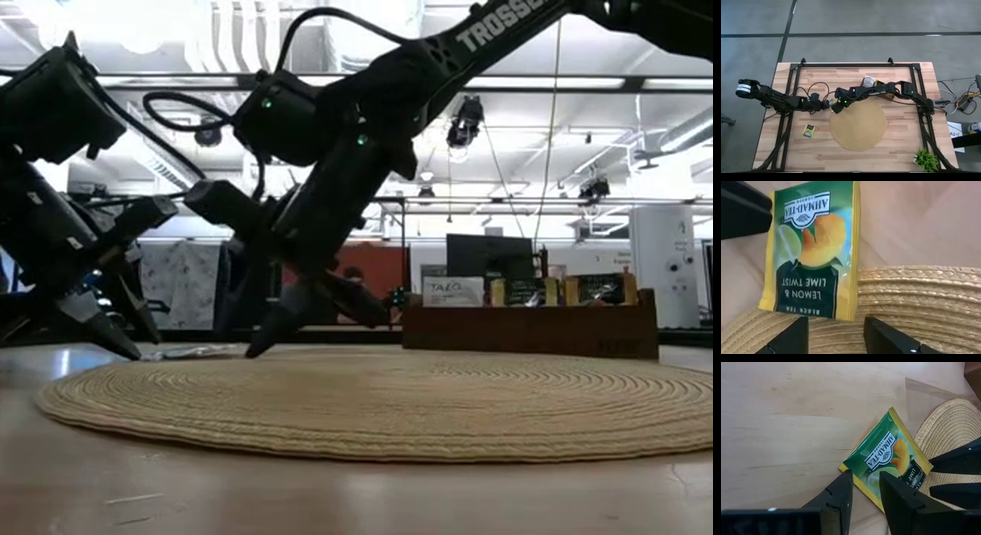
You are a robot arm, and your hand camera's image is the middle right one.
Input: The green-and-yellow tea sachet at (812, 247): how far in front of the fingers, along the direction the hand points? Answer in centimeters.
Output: 2.4 cm.
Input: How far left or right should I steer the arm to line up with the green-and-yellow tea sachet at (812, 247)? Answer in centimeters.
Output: 1.5 cm left to line up with the green-and-yellow tea sachet at (812, 247).
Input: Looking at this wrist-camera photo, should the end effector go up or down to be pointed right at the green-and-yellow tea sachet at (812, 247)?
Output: Should be up.
